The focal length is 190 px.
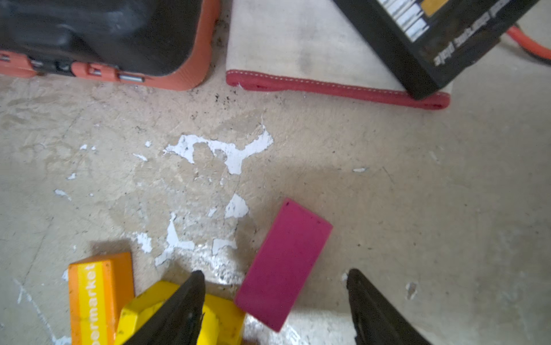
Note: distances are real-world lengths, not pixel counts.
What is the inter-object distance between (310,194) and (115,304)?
12.7 centimetres

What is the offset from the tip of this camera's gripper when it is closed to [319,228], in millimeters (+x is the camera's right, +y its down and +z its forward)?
(25, -22, 8)

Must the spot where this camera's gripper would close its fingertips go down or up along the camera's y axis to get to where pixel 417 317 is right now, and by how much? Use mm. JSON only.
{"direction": "down", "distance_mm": 27}

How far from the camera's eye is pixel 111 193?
12.8 centimetres

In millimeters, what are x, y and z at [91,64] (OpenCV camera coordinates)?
(-90, -49, 95)

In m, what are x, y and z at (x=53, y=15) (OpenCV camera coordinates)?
(-0.085, -0.056, 0.075)

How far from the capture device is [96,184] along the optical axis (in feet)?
0.42

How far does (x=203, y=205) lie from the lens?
123 mm

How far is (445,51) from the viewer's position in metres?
0.09

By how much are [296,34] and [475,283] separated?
0.547 ft

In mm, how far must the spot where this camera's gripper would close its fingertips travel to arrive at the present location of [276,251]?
15

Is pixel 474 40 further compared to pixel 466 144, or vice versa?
pixel 466 144

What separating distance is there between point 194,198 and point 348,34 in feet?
0.43

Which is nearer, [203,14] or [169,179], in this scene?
[203,14]

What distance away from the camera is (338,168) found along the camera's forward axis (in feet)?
0.39

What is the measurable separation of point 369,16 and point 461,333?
169mm

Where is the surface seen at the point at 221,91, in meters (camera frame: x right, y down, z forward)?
(-0.034, -0.048, 0.126)

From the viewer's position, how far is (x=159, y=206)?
0.12 metres

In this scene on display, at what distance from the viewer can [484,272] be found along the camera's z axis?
0.358 feet

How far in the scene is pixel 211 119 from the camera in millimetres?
126

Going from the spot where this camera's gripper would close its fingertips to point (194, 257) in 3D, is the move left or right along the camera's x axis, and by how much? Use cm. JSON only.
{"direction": "left", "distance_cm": 4.9}

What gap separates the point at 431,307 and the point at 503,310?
38 mm

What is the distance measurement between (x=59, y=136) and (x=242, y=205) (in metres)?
0.14

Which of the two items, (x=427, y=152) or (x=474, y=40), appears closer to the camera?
(x=474, y=40)

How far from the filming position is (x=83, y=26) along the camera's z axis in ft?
0.25
